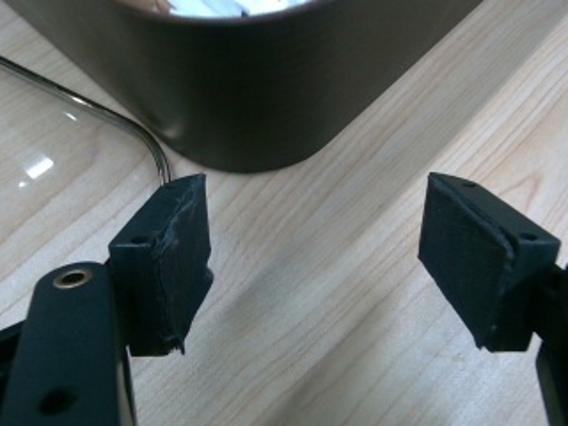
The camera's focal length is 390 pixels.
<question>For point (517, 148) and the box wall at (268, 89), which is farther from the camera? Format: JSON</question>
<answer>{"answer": "point (517, 148)"}</answer>
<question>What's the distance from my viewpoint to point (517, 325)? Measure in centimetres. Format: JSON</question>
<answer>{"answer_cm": 7.4}</answer>
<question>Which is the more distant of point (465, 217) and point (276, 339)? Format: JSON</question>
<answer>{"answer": "point (276, 339)"}</answer>
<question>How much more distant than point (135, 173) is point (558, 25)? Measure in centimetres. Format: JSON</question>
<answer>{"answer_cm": 3.4}</answer>
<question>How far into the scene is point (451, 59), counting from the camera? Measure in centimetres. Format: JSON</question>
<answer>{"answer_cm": 16.4}</answer>
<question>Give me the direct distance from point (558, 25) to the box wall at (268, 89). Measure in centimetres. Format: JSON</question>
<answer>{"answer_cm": 15.8}</answer>
